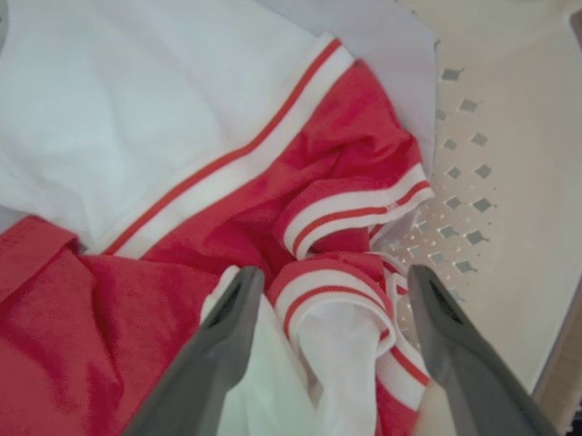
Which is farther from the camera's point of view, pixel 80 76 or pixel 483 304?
pixel 80 76

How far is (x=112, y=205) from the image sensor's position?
0.511ft

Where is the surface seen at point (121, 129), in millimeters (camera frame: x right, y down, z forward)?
(-68, -35, 154)

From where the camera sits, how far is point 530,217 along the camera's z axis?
0.371ft

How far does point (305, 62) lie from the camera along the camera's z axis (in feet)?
0.473

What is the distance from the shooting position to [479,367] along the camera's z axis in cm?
6.6

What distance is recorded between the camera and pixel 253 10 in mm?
146

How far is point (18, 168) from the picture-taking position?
15.3 centimetres

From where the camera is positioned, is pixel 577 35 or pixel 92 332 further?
pixel 92 332

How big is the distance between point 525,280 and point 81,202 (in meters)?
0.172

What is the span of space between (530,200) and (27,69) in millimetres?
196

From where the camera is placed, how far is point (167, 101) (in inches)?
6.02

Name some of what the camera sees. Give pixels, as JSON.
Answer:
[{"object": "striped cuff", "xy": [325, 295]}]

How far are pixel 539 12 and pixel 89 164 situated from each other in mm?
163

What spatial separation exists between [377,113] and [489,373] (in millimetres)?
102

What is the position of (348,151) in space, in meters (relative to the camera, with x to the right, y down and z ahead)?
(0.023, -0.026, 0.141)

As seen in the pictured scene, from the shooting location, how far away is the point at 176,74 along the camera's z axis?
15.3 centimetres

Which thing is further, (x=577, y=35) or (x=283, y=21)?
(x=283, y=21)
